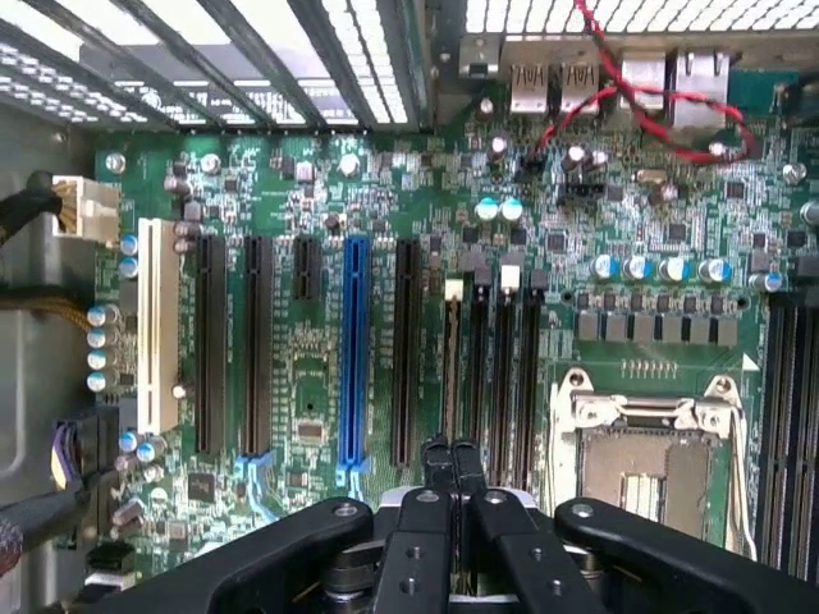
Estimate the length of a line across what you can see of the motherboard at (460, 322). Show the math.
Real size ≈ 27.1 cm
Endpoints: (90, 337), (769, 310)
Size in pixels = √((769 - 90)² + (337 - 310)²) = 680 px
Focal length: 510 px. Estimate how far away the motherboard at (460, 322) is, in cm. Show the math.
Distance from the camera = focal length × real size / size in pixels = 510 × 27.1 / 680 = 20.3 cm
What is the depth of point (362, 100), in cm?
16.7
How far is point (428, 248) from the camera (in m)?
0.202
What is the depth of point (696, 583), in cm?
8.1
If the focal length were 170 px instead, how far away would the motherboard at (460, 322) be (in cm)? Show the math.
Distance from the camera = focal length × real size / size in pixels = 170 × 27.1 / 680 = 6.8 cm
